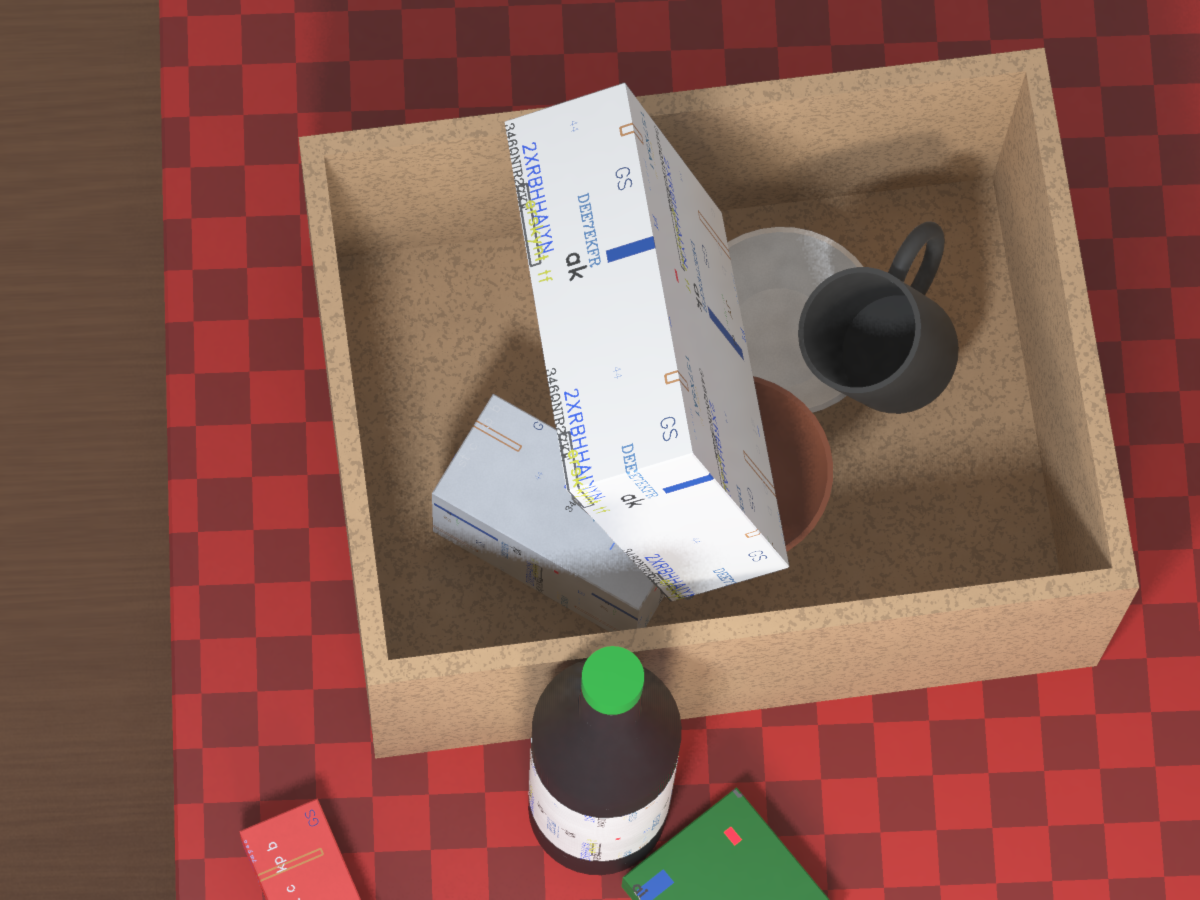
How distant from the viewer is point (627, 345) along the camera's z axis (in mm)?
2267

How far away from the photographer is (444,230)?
100.50 inches

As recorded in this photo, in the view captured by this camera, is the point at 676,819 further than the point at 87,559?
No

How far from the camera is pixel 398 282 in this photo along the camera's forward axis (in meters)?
2.568

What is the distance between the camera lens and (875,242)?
2582mm

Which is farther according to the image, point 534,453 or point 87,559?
point 87,559

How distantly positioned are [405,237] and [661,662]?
32.6cm

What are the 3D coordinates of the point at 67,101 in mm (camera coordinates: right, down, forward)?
(-399, -261, 3422)

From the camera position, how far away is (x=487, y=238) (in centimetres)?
257.6

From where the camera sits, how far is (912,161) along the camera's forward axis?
2.549 metres

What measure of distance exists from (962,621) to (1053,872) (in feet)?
0.618

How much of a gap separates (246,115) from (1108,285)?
49.8 cm

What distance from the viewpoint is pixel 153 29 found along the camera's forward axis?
3440 millimetres

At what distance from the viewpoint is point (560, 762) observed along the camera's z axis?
7.512 feet

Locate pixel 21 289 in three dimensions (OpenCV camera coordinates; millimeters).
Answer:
(-428, -119, 3379)

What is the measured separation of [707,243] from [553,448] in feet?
0.481
